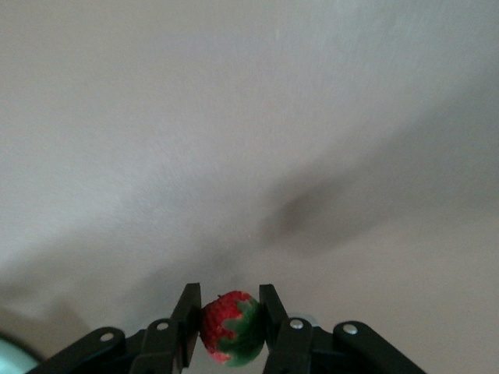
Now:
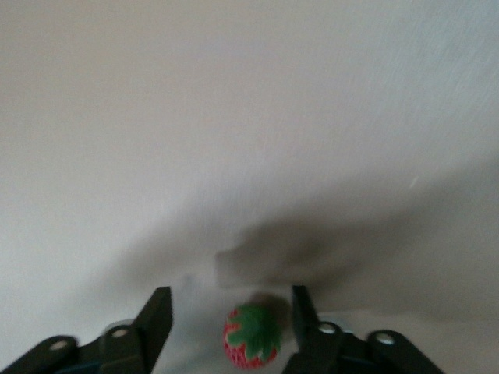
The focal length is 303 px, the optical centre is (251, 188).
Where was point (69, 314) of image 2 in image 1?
out of view
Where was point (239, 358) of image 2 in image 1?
moved
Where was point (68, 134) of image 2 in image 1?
out of view
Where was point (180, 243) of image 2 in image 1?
[98, 102]
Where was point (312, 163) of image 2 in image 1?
[204, 14]
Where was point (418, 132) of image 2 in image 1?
out of view
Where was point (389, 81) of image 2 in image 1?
out of view
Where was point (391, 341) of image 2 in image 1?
on the gripper
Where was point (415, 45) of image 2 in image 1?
out of view
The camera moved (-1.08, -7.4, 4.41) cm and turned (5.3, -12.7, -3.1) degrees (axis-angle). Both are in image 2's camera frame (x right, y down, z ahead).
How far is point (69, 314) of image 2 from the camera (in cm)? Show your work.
Same point in image 1: out of view, so can't triangulate
Estimated depth ≈ 22.0 cm
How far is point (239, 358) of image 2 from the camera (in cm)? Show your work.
Same point in image 1: it moved, so can't triangulate
Estimated depth ≈ 14.6 cm
